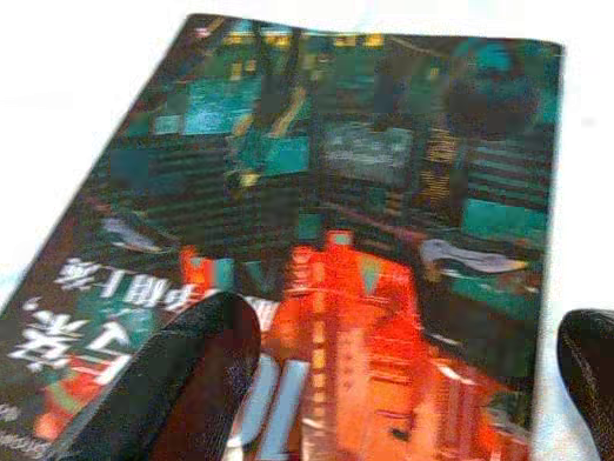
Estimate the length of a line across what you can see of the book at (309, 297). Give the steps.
Actual size ≈ 14.1 cm
Endpoints: (26, 275), (537, 315)
Size in pixels = √((537 − 26)² + (315 − 275)²) = 513 px
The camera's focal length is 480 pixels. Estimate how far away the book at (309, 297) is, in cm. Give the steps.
Distance = focal length × actual size ÷ size in pixels = 480 × 14.1 ÷ 513 = 13.2 cm
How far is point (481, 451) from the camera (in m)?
0.104
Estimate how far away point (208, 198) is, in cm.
14.4
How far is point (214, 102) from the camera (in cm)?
16.8
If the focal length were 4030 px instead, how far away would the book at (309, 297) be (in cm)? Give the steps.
Distance = focal length × actual size ÷ size in pixels = 4030 × 14.1 ÷ 513 = 110.8 cm
